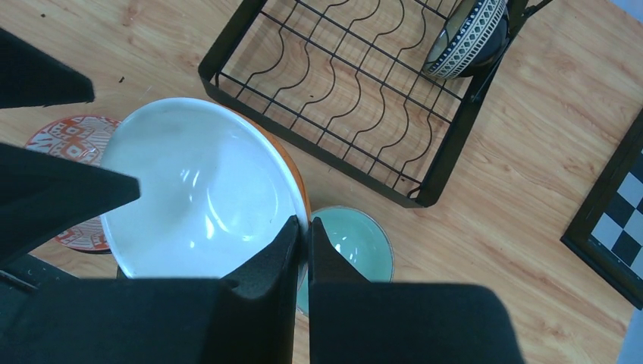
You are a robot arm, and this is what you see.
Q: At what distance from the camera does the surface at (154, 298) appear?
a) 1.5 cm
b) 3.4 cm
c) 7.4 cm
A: b
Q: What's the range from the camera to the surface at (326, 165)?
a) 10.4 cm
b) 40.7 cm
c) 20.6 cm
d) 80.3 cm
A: b
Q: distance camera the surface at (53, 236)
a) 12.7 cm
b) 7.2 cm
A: a
